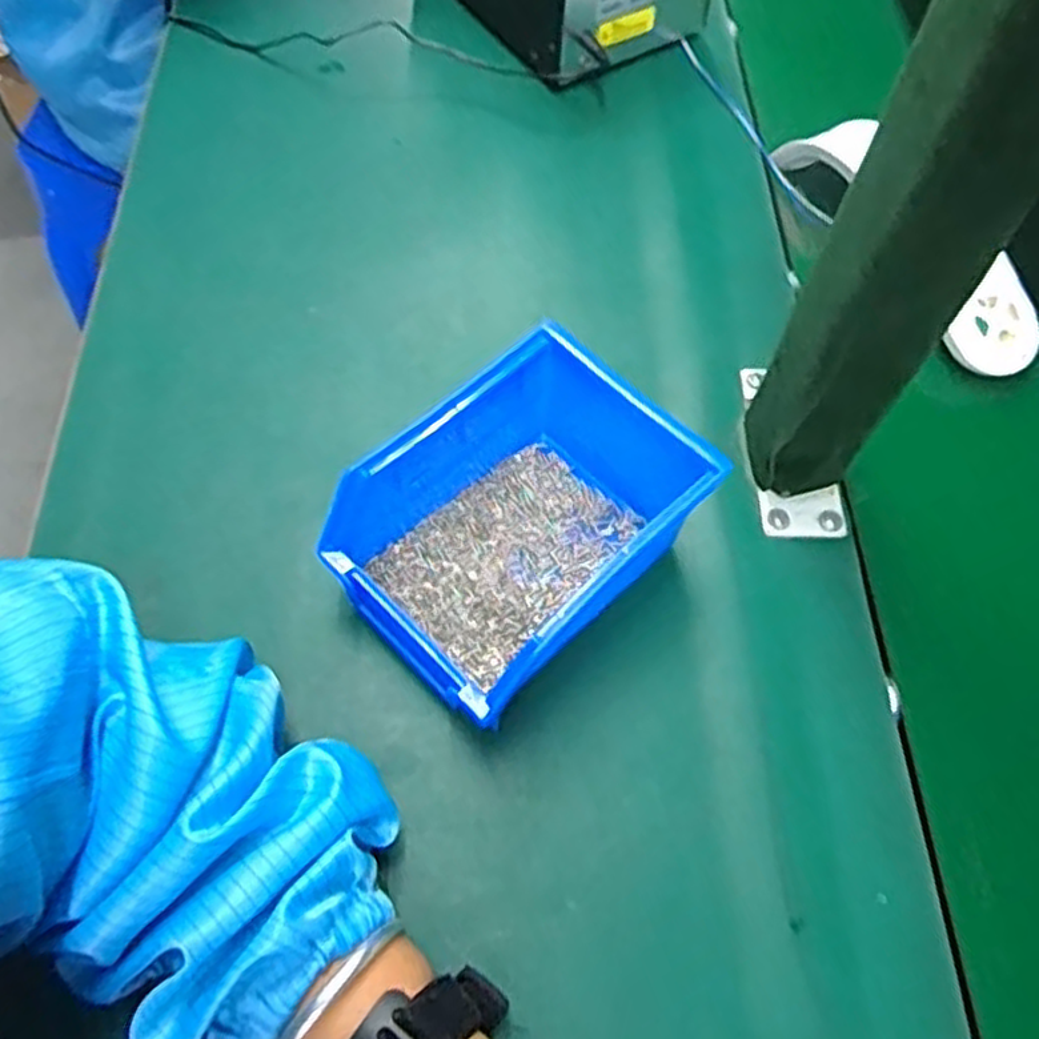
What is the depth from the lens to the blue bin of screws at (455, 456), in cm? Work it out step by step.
Opposite edges: (638, 390), (390, 646)
Physical span across the line of sight ≈ 15.7 cm
Apparent span = √((638 − 390)² + (646 − 390)²) = 356 px
Focal length ≈ 880 px
Depth = focal length × physical span ÷ apparent span = 880 × 15.7 ÷ 356 = 38.8 cm
